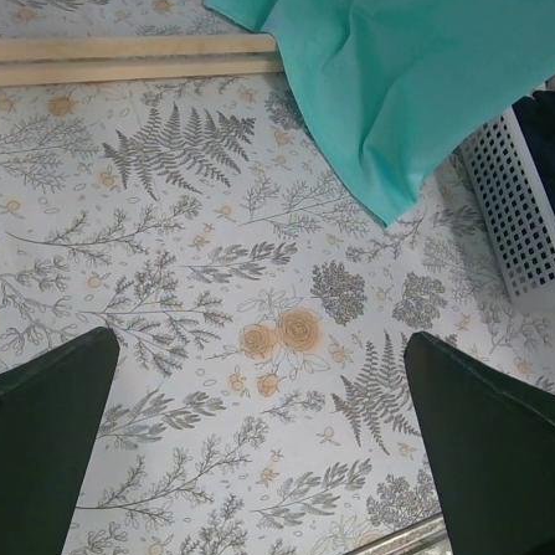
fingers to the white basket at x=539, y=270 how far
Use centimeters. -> 41.6
